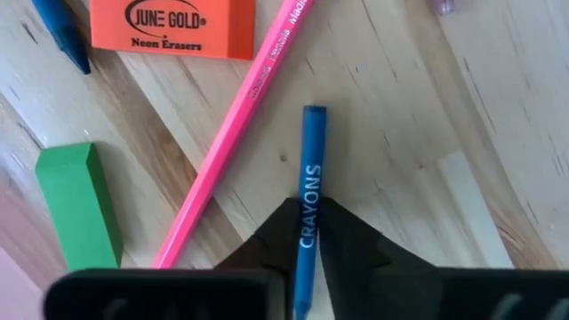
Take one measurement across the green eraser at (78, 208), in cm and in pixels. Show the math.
Real size ≈ 2.1 cm
Endpoints: (50, 216), (111, 200)
Size in pixels = √((111 - 50)² + (216 - 200)²) = 63 px
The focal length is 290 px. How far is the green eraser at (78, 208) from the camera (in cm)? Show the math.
Depth = focal length · real size / size in pixels = 290 · 2.1 / 63 = 9.7 cm
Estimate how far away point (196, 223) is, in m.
0.106
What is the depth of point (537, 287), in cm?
3.6
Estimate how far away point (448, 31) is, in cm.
8.6
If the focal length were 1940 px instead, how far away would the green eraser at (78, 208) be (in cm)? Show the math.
Depth = focal length · real size / size in pixels = 1940 · 2.1 / 63 = 64.7 cm
